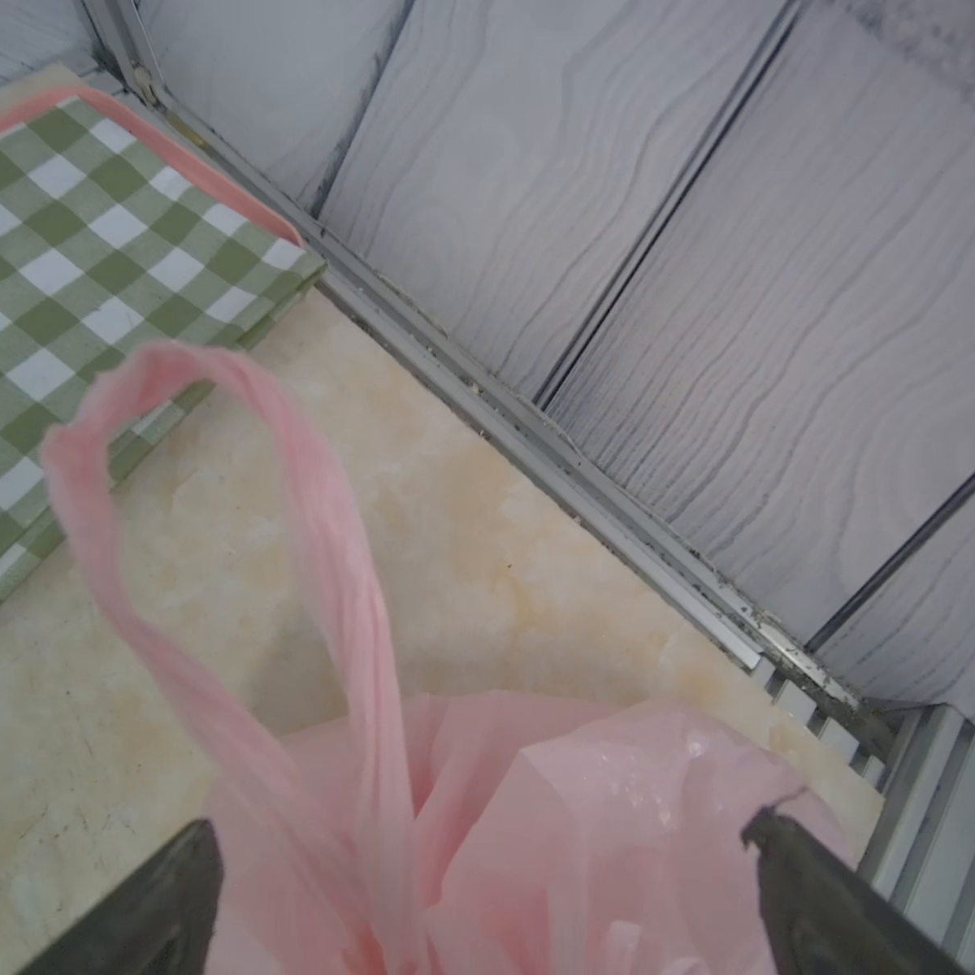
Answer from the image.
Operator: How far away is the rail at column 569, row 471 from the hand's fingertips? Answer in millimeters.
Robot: approx 257 mm
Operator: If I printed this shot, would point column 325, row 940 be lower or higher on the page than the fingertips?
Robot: lower
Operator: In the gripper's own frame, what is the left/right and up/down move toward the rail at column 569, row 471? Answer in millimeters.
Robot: right 44 mm / down 41 mm
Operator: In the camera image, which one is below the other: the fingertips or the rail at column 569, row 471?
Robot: the fingertips
